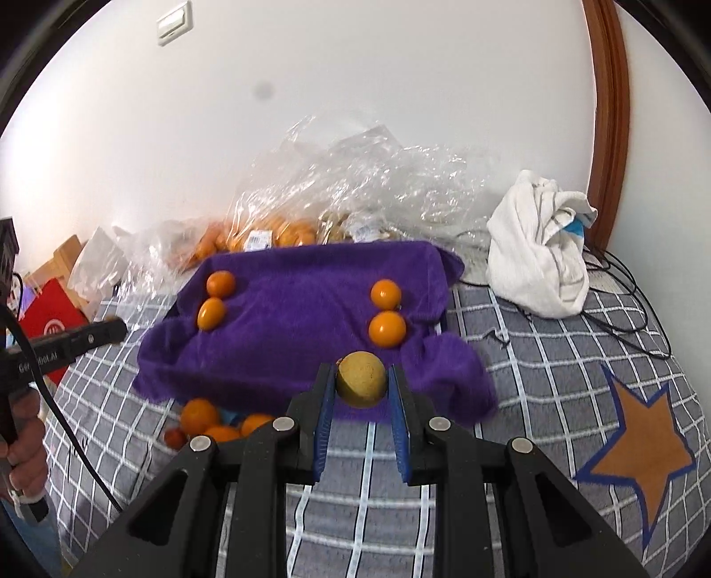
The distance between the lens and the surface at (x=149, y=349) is 0.242m.
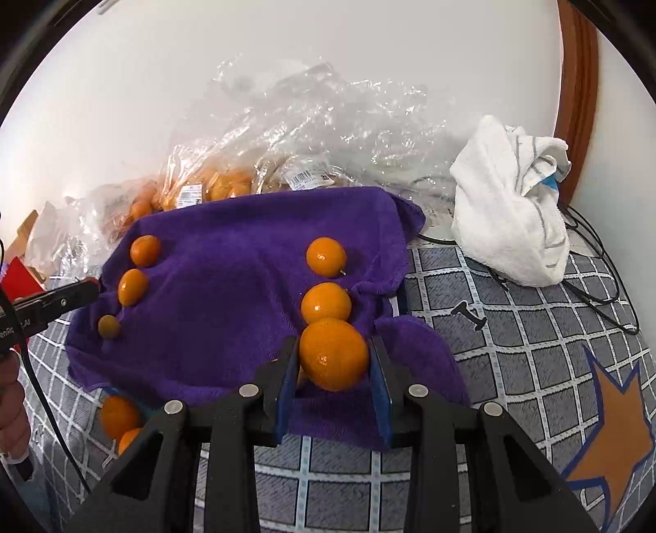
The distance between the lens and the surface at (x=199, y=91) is 0.278m.
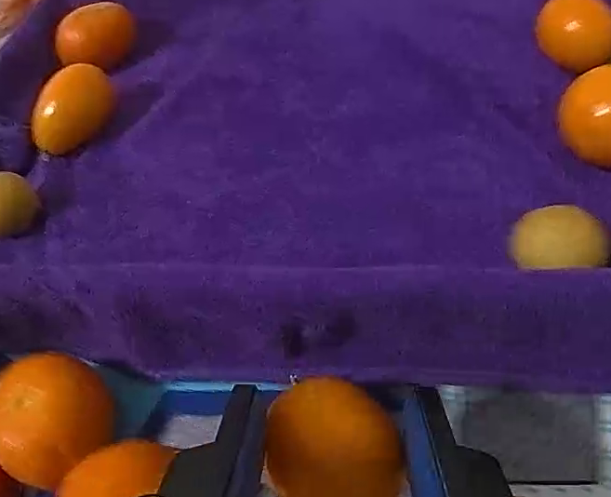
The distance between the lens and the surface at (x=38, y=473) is 0.134m.
